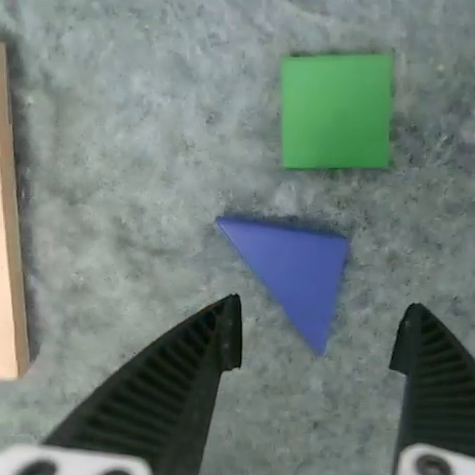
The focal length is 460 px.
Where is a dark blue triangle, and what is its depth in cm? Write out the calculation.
Pixel: (292, 268)
Opposite edges: (266, 288), (338, 233)
Size in the image = sqrt((338 - 266)^2 + (288 - 233)^2) = 91 px
Actual size ≈ 3.4 cm
Distance from the camera = focal length * actual size / size in the image = 460 * 3.4 / 91 = 17.2 cm
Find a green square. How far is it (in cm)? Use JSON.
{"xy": [338, 110], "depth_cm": 15.5}
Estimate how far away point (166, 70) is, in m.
0.16
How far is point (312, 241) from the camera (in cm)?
17.0
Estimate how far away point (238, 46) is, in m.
0.16
